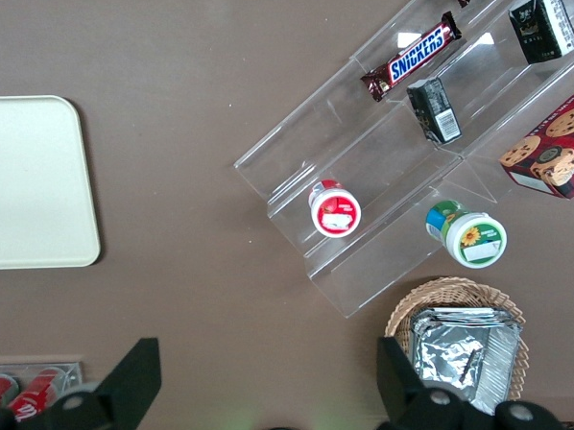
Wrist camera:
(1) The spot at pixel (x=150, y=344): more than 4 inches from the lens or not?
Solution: Yes.
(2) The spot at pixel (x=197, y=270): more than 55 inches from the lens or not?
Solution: No.
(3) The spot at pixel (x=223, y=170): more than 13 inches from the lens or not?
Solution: Yes.
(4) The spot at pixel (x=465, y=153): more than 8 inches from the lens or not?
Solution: Yes.
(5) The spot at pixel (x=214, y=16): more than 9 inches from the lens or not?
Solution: Yes.
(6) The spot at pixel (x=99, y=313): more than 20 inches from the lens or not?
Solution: Yes.
